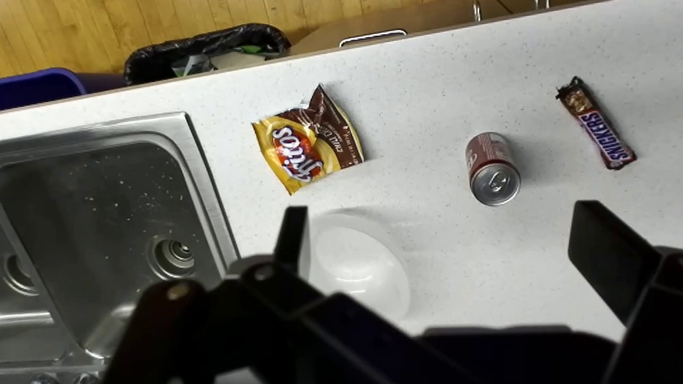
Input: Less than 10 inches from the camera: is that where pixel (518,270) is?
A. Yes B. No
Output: B. No
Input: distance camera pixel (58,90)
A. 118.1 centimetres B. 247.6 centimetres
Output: A. 118.1 centimetres
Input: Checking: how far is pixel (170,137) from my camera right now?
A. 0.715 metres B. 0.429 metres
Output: A. 0.715 metres
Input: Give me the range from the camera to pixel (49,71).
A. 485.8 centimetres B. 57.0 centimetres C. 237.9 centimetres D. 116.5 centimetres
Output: D. 116.5 centimetres
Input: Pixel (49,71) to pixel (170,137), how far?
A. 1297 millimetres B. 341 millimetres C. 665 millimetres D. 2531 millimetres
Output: C. 665 millimetres
